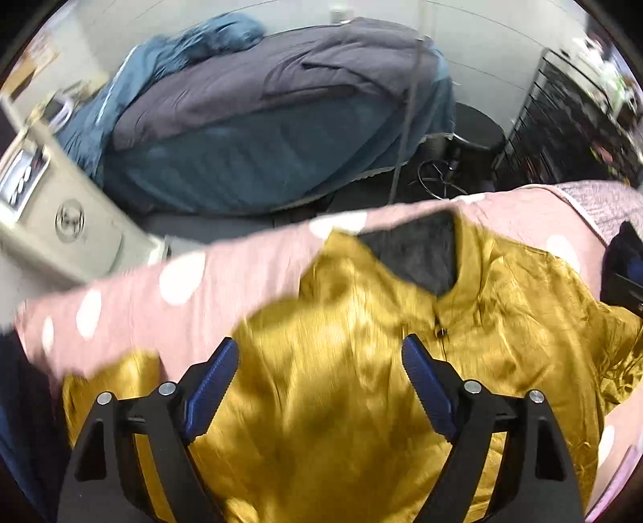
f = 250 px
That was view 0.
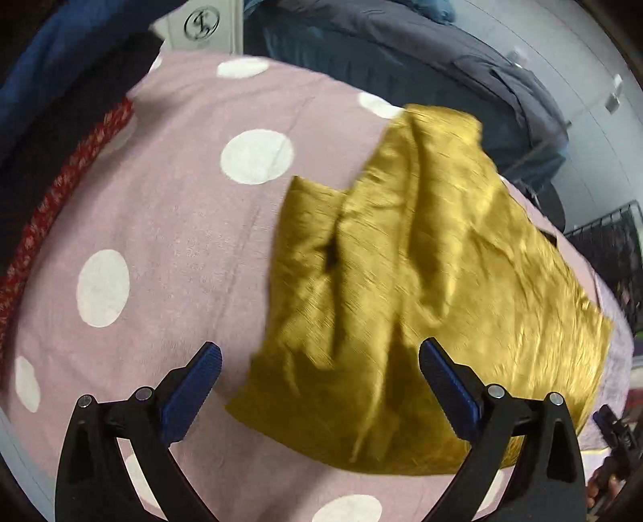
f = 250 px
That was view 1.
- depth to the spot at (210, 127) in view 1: 7.9 in.
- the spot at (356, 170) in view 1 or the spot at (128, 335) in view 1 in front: The spot at (128, 335) in view 1.
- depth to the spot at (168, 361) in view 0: 8.2 in.
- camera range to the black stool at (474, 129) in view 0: 26.3 in.
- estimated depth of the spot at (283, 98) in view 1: 9.0 in.
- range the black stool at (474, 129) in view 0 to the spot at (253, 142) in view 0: 30.5 in.
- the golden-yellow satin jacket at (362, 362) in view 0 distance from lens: 6.3 in.
